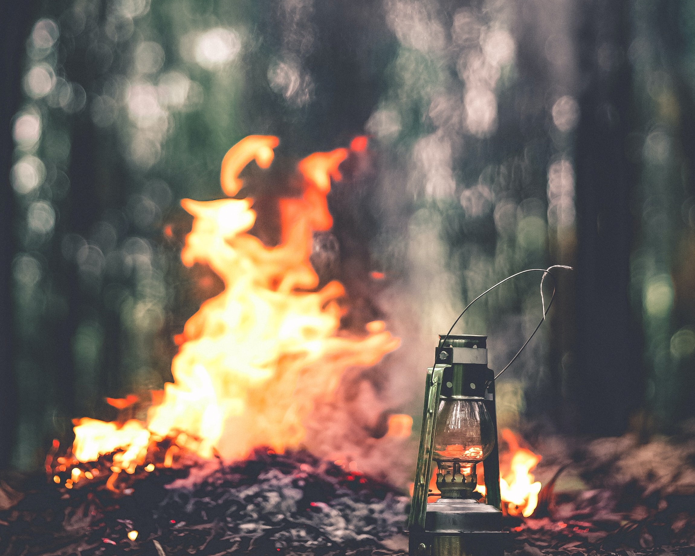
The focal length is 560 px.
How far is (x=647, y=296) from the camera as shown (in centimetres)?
471

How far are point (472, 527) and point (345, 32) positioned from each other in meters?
4.55

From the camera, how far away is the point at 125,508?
334 cm

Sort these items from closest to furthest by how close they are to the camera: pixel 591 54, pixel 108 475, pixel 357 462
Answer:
pixel 108 475 → pixel 357 462 → pixel 591 54

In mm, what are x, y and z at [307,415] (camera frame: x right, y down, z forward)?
(-336, 1143, 4637)

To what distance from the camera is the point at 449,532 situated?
6.47 feet

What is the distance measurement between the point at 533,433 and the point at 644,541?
1.61 meters

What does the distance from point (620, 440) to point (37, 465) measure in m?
4.85

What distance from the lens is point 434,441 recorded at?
210 cm

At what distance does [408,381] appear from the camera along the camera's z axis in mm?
4863

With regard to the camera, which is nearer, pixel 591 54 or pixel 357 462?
pixel 357 462

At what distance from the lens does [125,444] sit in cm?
389

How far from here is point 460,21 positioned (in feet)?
17.0

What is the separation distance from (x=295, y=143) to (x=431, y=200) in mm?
1350

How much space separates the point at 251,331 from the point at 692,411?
3.66 metres

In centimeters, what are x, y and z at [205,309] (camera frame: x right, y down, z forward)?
(-124, 27, 489)

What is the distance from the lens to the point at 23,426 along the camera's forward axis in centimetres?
478

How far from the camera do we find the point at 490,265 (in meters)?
4.99

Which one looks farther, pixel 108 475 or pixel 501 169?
pixel 501 169

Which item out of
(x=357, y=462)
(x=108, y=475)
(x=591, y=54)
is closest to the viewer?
(x=108, y=475)

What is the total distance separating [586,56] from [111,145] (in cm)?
440

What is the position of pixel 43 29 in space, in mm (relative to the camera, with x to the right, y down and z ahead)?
(-2770, -2271, 5086)
